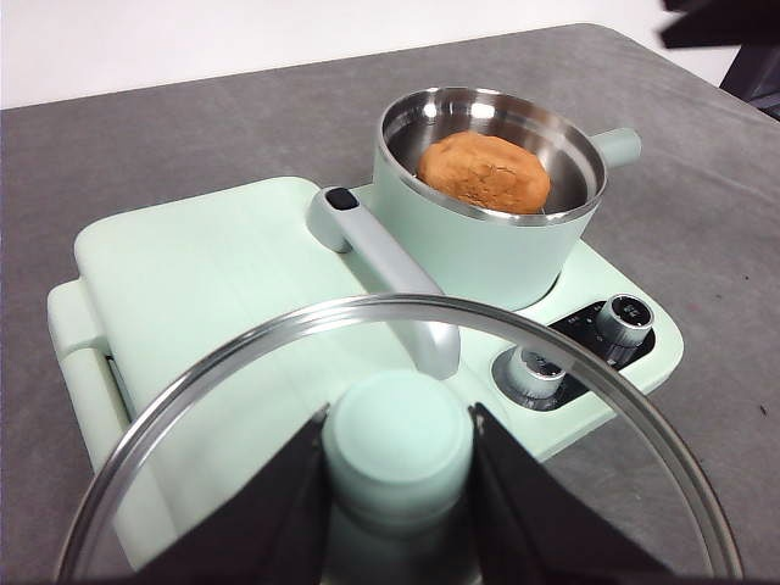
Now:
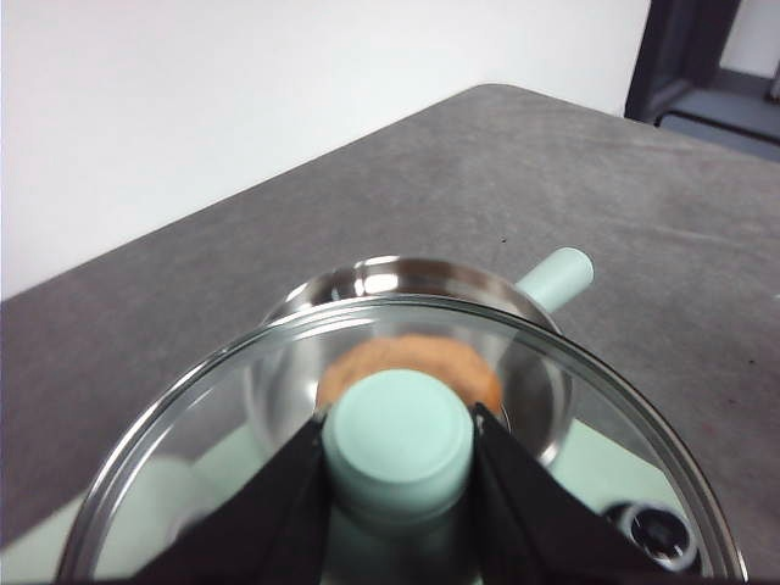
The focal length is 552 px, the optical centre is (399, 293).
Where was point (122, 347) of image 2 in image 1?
[253, 139]
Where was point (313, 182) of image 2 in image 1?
[421, 63]
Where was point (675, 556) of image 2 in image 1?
[639, 326]
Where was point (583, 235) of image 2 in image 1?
[640, 160]
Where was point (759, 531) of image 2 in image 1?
[708, 374]
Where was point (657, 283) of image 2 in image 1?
[690, 207]
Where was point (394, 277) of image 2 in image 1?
[491, 106]
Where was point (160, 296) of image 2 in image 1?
[285, 113]
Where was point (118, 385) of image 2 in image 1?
[249, 163]
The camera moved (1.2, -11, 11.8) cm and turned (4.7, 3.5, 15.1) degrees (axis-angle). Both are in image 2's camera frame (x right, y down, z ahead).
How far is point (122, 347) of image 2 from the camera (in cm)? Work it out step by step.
In image 1: (253, 139)
Lens distortion: small
Corrected for the turn = (253, 139) rotated by (-4.7, -3.5, -15.1) degrees = (190, 231)
Parallax in y = 231 − 347 = -116 px
Pixels from centre = 231 − 293 = -62 px
Depth = (focal length × move down − pixels from centre × move ahead) / parallax = (552 × (-11) − (-62) × 11.8) / (-116) = (-6072 − (-731.6)) / (-116) = -5340.4 / (-116) = 46.0 cm
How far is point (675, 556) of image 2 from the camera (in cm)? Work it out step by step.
In image 1: (639, 326)
Lens distortion: small
Corrected for the turn = (639, 326) rotated by (-4.7, -3.5, -15.1) degrees = (607, 312)
Parallax in y = 312 − 556 = -244 px
Pixels from centre = 312 − 293 = 19 px
Depth = (focal length × move down − pixels from centre × move ahead) / parallax = (552 × (-11) − 19 × 11.8) / (-244) = (-6072 − 224.2) / (-244) = -6296.2 / (-244) = 25.8 cm
